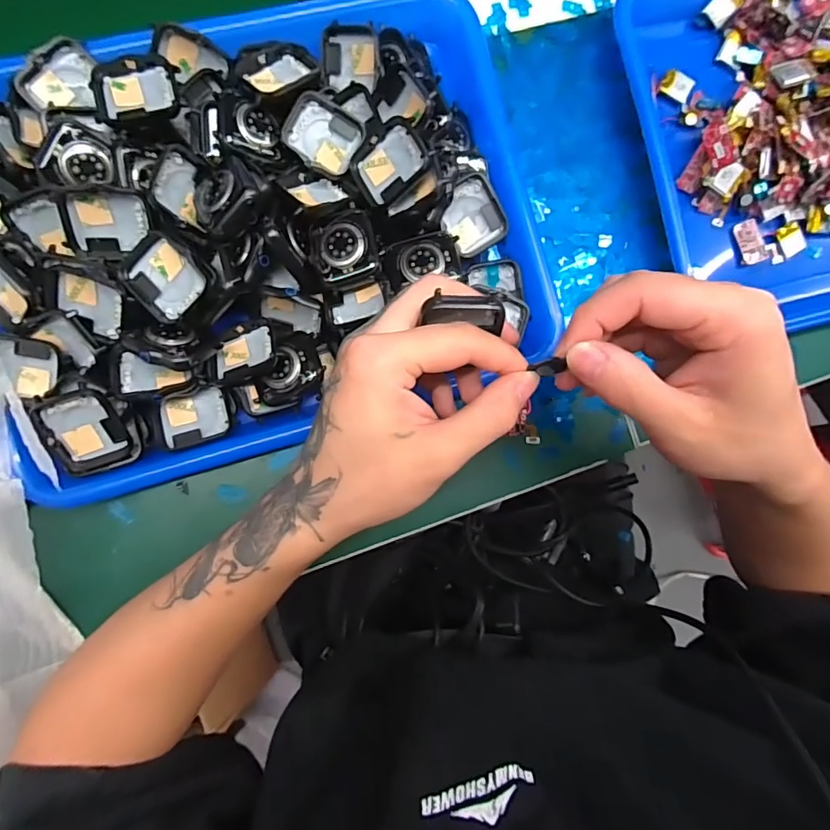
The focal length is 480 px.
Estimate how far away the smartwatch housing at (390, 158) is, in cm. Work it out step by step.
Edges: (361, 188), (417, 136)
Physical size ≈ 4.5 cm
Size in pixels = √((417 − 361)² + (188 − 136)²) = 76 px
Depth = focal length × physical size ÷ size in pixels = 480 × 4.5 ÷ 76 = 28.4 cm
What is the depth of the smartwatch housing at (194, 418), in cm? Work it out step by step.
Edges: (161, 428), (229, 411)
Physical size ≈ 4.2 cm
Size in pixels = √((229 − 161)² + (428 − 411)²) = 70 px
Depth = focal length × physical size ÷ size in pixels = 480 × 4.2 ÷ 70 = 28.8 cm
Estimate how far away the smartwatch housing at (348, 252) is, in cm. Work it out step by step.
Edges: (308, 258), (374, 236)
Physical size ≈ 4.0 cm
Size in pixels = √((374 − 308)² + (258 − 236)²) = 70 px
Depth = focal length × physical size ÷ size in pixels = 480 × 4.0 ÷ 70 = 27.4 cm
